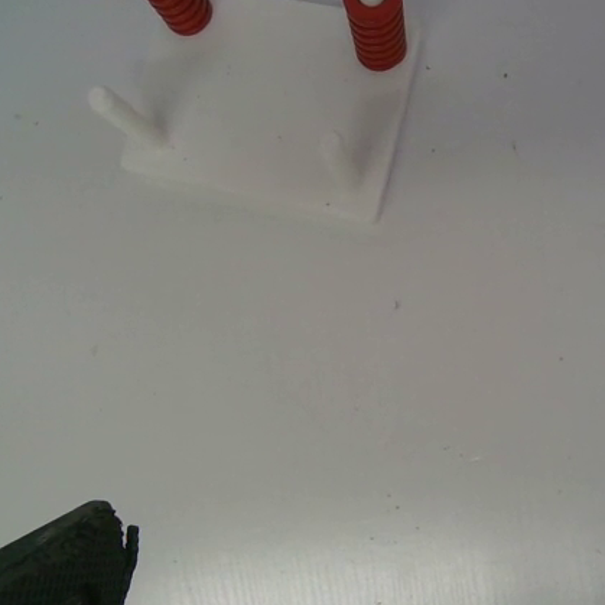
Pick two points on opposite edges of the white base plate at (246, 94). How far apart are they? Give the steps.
Actual size ≈ 16.7 cm
Opposite edges: (145, 71), (397, 132)
Size in pixels = √((397 − 145)² + (132 − 71)²) = 259 px
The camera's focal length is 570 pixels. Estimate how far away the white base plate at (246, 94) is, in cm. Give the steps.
Depth = focal length × actual size ÷ size in pixels = 570 × 16.7 ÷ 259 = 36.8 cm
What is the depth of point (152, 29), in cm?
35.8
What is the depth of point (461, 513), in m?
0.33
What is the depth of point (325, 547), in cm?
33.3
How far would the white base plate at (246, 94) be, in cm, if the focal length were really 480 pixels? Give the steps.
Depth = focal length × actual size ÷ size in pixels = 480 × 16.7 ÷ 259 = 30.9 cm
